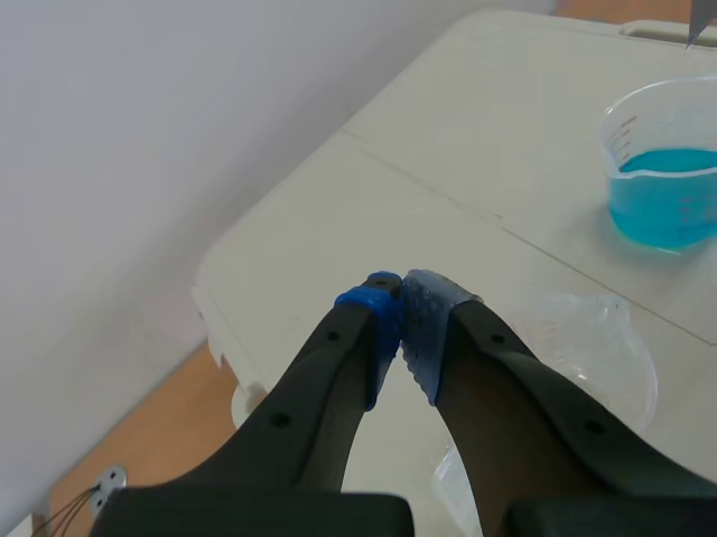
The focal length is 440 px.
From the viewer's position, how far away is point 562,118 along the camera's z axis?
1.406 ft

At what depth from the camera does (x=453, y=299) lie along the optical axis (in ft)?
0.325

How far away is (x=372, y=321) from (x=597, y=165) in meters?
0.364

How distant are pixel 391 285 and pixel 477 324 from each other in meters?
0.031

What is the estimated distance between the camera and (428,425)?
0.324 meters

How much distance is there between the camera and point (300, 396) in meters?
0.073

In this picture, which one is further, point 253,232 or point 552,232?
point 253,232

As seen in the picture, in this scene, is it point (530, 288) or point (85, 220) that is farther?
point (85, 220)

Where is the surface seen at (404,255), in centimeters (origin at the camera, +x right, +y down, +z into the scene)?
(4.1, -2.0, 42.1)

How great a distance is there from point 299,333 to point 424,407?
0.146 meters

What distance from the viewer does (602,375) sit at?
0.843 ft

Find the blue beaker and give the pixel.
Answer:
(668, 161)

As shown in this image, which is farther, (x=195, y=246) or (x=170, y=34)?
(x=195, y=246)

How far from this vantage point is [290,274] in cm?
47.2

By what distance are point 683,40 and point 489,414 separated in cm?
51.9

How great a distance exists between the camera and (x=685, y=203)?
0.271 m

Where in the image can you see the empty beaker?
(590, 349)

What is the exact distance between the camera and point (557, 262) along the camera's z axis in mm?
350

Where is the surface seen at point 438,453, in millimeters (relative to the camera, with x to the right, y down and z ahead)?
(54, 125, 310)
